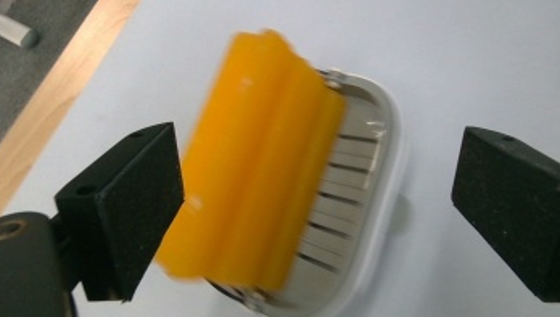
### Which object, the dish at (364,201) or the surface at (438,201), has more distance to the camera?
The surface at (438,201)

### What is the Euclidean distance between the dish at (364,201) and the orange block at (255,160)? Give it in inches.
Around 2.2 in

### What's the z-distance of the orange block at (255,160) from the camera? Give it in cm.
Around 16.9 cm

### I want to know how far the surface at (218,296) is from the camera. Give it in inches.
Around 8.7 in

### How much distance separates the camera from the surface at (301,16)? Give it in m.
Around 0.261 m

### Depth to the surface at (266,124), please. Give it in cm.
Around 17.1 cm

